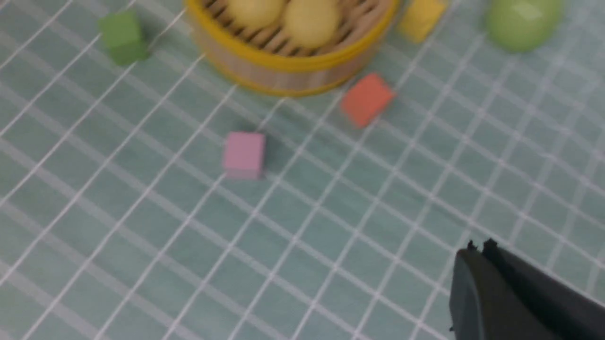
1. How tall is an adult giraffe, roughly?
An adult giraffe usually stands about 4.3 to 5.5 metres tall.
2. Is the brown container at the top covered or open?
It is open, with the things inside visible from above.
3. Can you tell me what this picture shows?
A blurry view from above of a greenish-grey surface with a grid of pale lines, holding small coloured blocks, a round brown container with yellowish rounded items and a green object, with a dark gripper at the lower right.
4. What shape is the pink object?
Roughly a cube
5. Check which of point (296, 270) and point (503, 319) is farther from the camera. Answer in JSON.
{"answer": "point (296, 270)"}
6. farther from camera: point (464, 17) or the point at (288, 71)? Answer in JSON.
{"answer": "point (464, 17)"}
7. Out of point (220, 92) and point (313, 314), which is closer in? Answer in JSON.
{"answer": "point (313, 314)"}
